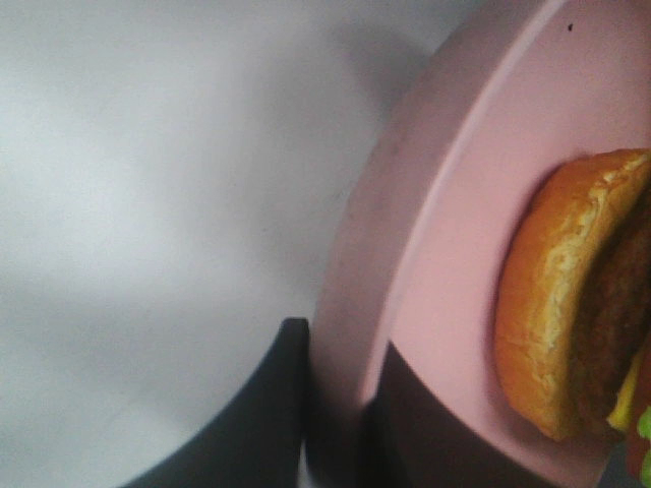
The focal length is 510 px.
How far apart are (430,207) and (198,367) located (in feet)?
0.580

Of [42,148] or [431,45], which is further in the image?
[431,45]

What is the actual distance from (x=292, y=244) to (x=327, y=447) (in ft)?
0.493

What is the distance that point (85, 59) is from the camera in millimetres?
164

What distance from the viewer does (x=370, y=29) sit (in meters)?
0.219

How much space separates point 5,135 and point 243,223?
0.089 metres

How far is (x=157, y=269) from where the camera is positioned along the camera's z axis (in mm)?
198

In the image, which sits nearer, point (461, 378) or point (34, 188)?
point (461, 378)

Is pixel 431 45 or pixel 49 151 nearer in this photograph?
pixel 49 151

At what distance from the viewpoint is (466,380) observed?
143 mm

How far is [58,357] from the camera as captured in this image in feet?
0.612

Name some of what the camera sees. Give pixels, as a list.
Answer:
- burger (569,305)

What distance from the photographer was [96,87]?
168 mm

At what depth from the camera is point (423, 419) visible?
7.7cm

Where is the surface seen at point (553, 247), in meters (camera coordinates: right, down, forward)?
(0.062, 0.006, 0.139)

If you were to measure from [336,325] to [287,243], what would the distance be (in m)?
0.146

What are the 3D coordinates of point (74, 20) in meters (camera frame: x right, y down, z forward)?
(-0.078, -0.063, 0.159)

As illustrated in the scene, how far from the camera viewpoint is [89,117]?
0.169 meters
